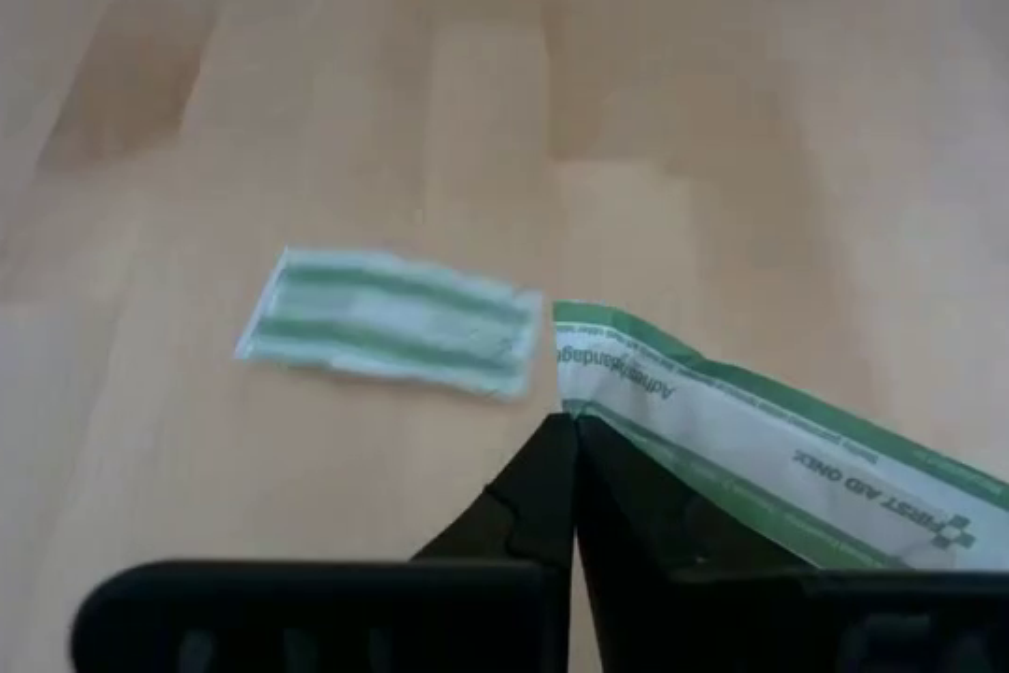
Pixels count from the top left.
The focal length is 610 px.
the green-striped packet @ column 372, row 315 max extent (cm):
9
